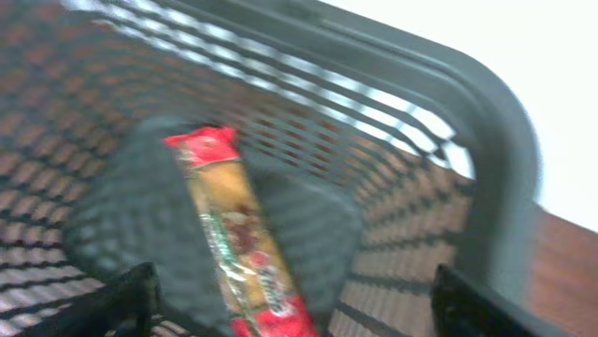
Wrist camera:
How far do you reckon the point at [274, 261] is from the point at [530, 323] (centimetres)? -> Approximately 32.2 centimetres.
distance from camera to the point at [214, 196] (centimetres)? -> That's 37.3 centimetres.
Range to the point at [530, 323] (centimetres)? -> It's about 6.1 centimetres away.
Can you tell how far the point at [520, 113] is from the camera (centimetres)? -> 17.2 centimetres.
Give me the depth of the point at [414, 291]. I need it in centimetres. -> Its depth is about 21.3 centimetres.
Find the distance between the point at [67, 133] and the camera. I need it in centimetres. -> It's about 34.7 centimetres away.
